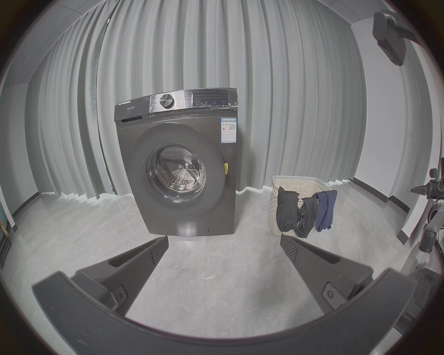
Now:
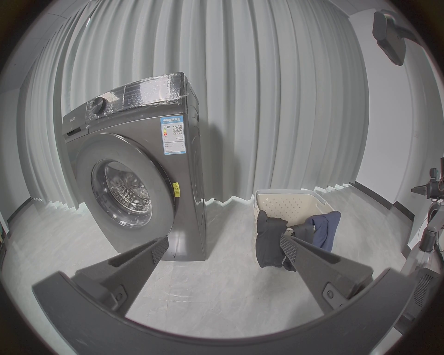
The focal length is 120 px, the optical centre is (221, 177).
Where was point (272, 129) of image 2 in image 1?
[282, 129]
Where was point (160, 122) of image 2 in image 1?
[220, 120]
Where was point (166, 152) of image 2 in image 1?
[222, 141]
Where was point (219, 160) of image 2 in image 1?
[239, 154]
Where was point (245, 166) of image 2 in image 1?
[259, 160]
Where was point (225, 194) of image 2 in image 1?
[242, 183]
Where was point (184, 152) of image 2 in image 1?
[235, 142]
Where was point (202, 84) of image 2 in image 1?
hidden
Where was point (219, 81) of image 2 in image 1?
[241, 88]
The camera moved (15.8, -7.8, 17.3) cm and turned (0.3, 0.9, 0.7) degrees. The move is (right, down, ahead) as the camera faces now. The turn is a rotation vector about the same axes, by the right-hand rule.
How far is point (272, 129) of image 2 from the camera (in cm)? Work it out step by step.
In image 1: (282, 129)
Lens distortion: too large to triangulate
Depth ≈ 86.1 cm
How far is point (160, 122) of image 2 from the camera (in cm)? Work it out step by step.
In image 1: (220, 120)
Lens distortion: too large to triangulate
Depth ≈ 29.8 cm
